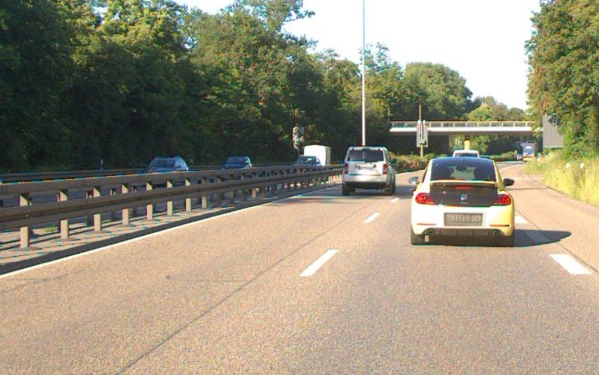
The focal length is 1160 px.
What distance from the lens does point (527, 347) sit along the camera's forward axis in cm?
934

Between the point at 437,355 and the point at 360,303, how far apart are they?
10.4 ft

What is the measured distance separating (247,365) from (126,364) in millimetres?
901

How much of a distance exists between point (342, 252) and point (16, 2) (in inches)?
1862

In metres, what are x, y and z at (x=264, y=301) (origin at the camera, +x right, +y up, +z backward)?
(-0.34, -1.11, -12.17)

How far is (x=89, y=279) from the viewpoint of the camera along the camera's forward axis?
1437 cm

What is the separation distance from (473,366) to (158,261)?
8.78m

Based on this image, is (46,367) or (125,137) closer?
(46,367)

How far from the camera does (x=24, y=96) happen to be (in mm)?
63416

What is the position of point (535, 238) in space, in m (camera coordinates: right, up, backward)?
(4.36, -0.91, -21.25)

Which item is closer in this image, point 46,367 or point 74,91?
point 46,367

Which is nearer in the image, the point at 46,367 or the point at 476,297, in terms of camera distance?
the point at 46,367

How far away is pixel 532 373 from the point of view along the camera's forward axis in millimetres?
8149

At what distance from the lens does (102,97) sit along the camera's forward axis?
247 ft

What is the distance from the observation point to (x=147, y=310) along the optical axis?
11472 mm

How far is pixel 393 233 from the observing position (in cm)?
2247

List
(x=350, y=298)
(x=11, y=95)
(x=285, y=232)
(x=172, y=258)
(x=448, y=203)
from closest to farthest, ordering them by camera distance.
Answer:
(x=350, y=298) → (x=172, y=258) → (x=448, y=203) → (x=285, y=232) → (x=11, y=95)

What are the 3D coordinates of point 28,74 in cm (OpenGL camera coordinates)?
(-1413, 569, -6363)

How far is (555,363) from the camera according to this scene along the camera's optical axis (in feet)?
28.0

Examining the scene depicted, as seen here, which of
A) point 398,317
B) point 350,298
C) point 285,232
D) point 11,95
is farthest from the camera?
point 11,95

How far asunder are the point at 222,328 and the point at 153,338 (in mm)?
767

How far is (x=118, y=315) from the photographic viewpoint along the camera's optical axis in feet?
36.4

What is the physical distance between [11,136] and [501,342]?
55.8 metres
